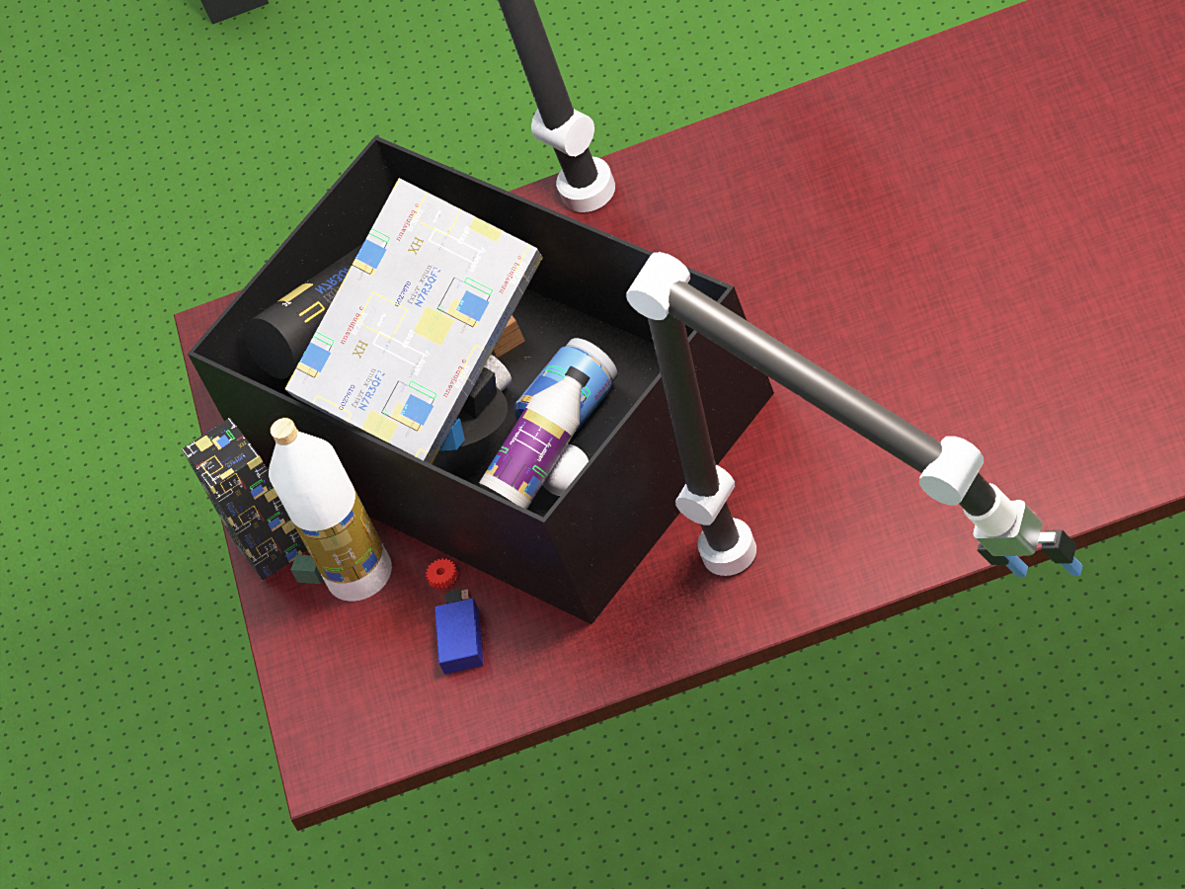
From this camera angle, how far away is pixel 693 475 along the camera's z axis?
5140mm

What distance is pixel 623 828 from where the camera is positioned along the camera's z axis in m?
6.191

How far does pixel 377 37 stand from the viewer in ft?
23.985

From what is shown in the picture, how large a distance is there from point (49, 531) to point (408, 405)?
66.14 inches

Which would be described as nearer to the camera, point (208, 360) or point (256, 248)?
point (208, 360)

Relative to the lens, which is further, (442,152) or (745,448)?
(442,152)

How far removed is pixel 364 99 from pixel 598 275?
1824 mm

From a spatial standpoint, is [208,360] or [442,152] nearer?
[208,360]

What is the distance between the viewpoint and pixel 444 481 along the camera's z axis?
523.3 cm

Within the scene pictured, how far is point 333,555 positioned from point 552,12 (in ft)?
6.885

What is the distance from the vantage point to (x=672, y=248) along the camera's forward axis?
18.500 feet

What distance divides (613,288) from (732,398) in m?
0.239

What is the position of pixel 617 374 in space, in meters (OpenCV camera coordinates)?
(0.033, -0.090, 5.529)

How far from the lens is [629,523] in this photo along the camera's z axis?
5284 mm

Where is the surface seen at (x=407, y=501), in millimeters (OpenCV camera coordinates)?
(-234, 72, 5369)

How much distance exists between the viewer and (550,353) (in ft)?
18.311

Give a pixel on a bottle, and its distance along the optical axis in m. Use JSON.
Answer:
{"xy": [536, 441], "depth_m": 5.323}

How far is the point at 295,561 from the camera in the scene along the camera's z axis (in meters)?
5.450
